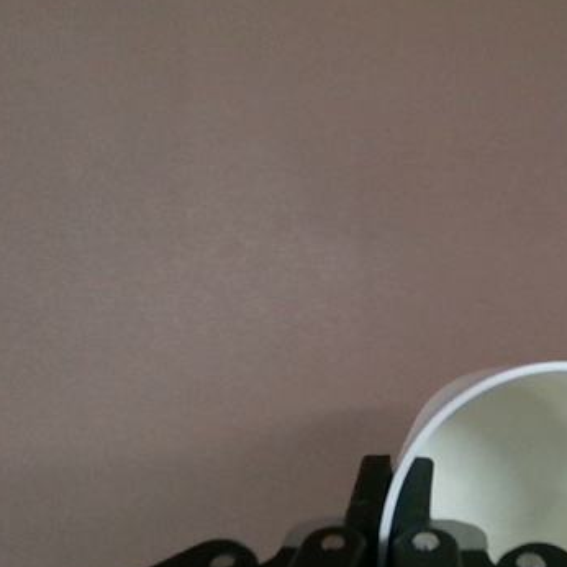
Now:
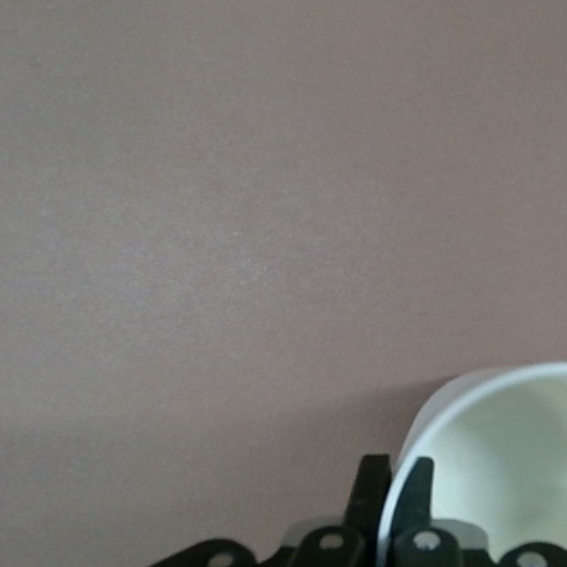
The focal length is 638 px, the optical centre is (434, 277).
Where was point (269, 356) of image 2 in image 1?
[269, 367]
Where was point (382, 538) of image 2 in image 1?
moved
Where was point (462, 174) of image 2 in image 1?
[407, 227]
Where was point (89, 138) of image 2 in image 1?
[135, 212]
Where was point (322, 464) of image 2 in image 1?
[309, 445]
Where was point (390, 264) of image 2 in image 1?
[355, 296]
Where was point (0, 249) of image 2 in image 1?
[75, 295]
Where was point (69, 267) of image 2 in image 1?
[124, 307]
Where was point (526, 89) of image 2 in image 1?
[453, 161]
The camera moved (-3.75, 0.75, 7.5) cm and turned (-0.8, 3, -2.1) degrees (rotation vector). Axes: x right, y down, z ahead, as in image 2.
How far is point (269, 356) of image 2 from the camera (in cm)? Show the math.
In image 1: (269, 367)
Lens distortion: small
With the camera's turn undone = (269, 367) rotated by (0.8, -3, 2.1) degrees = (230, 352)
Shift in x = 230 - 269 = -39 px
Pixels from centre = 230 - 434 = -204 px
Depth = (focal length × move right - pixels from centre × move ahead) / shift = (638 × (-3.75) - (-204) × 7.5) / (-39) = (-2392.5 - (-1530)) / (-39) = -862.5 / (-39) = 22.1 cm
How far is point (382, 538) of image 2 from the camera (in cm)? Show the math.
In image 1: it moved, so can't triangulate
Depth ≈ 12.7 cm
